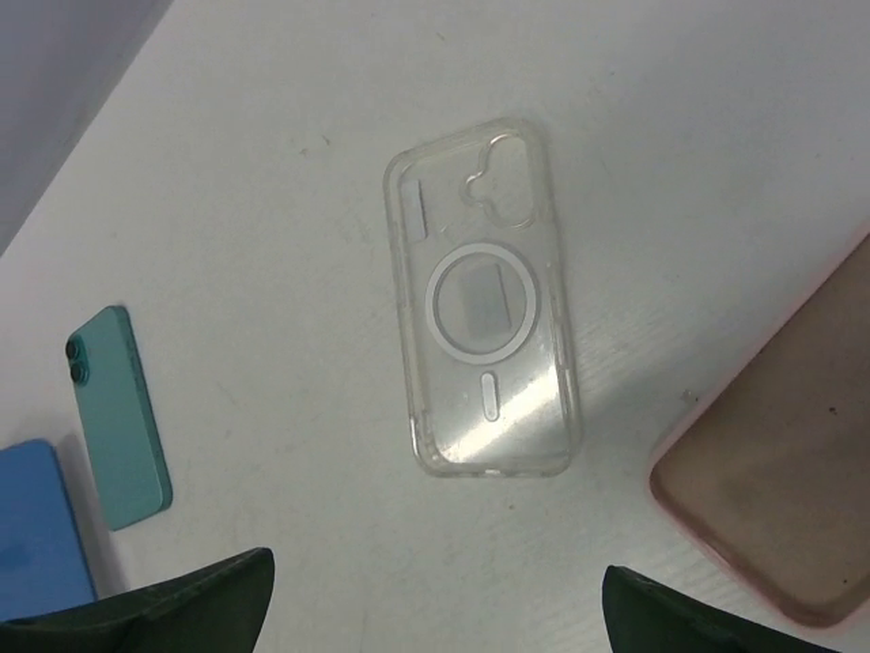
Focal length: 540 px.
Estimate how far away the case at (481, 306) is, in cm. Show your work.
True size ~ 14.5 cm
Opposite edges: (463, 132), (500, 475)
Size in pixels = sqrt((500 - 463)**2 + (475 - 132)**2) = 345 px
Depth = focal length * true size / size in pixels = 540 * 14.5 / 345 = 22.7 cm
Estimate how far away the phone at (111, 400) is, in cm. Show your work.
True size ~ 13.6 cm
Opposite edges: (91, 319), (142, 518)
Size in pixels = sqrt((142 - 91)**2 + (518 - 319)**2) = 205 px
Depth = focal length * true size / size in pixels = 540 * 13.6 / 205 = 35.8 cm
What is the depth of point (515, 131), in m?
0.208
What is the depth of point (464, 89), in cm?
21.5
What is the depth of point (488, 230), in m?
0.219
